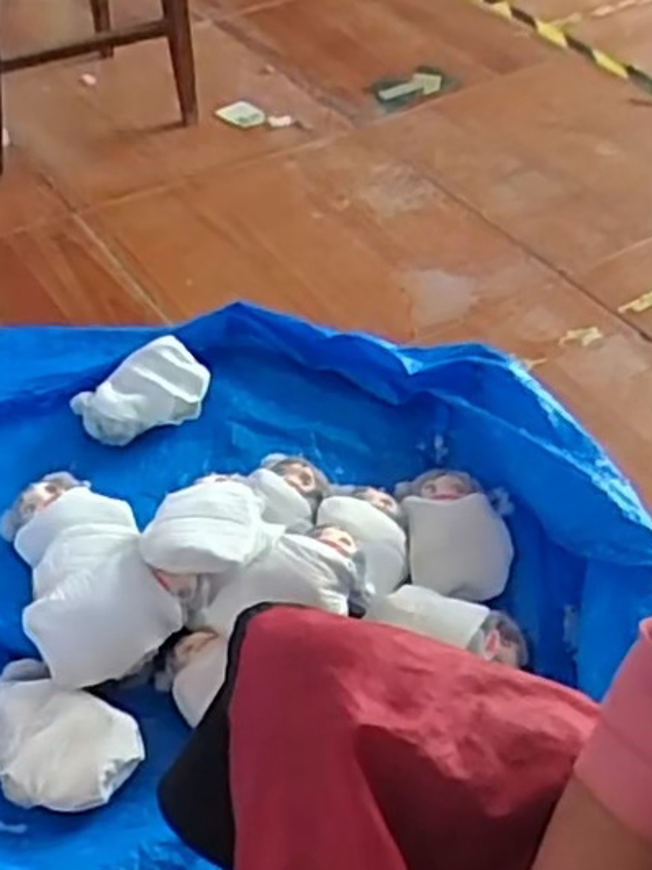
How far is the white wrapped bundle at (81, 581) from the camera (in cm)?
112.5
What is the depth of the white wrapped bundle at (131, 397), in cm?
137.3
